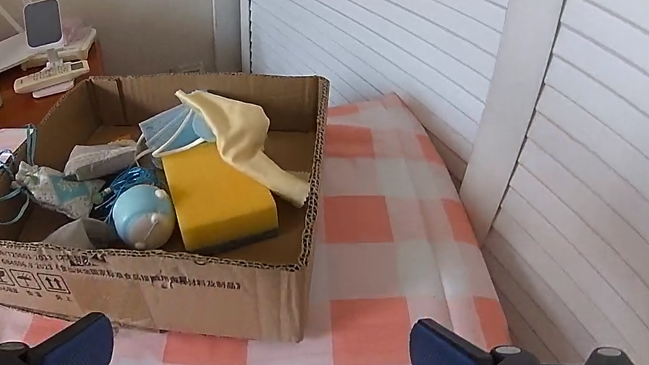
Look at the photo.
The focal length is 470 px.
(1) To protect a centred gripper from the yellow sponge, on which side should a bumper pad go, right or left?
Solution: left
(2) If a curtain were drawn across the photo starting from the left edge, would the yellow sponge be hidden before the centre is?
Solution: yes
